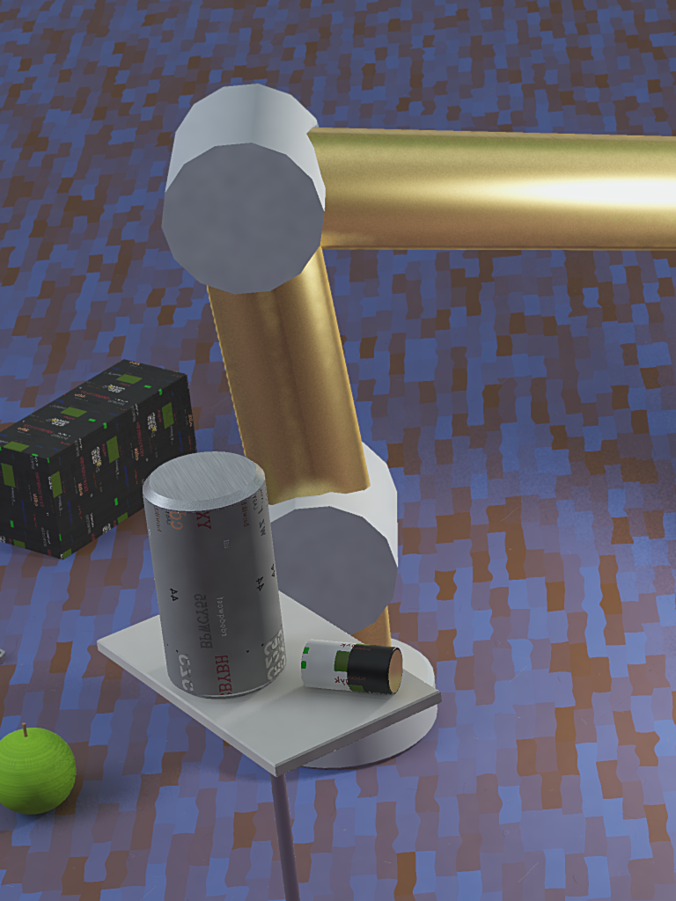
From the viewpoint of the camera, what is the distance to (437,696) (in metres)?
1.584

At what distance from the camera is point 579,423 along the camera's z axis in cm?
249.2

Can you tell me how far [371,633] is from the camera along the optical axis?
6.667 feet

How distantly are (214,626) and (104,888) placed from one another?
1.379 ft

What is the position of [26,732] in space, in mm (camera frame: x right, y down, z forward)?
(-213, 193, 2007)

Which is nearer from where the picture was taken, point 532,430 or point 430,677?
point 430,677

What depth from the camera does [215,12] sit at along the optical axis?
362.5 cm

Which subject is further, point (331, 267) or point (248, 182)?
point (331, 267)

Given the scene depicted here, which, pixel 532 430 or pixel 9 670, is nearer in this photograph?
pixel 9 670

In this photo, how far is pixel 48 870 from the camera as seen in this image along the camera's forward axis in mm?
1960

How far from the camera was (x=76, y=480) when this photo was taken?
2.350 m

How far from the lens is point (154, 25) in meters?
3.600

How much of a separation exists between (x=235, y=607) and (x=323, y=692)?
0.233 feet

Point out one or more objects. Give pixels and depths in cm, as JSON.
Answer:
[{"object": "battery", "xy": [352, 667], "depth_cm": 157.6}, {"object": "can", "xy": [215, 574], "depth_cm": 155.9}]

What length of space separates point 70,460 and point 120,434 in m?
0.060

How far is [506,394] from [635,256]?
1.038ft

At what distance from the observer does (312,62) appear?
341.9 cm

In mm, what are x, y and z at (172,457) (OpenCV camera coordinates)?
(-138, 6, 2444)
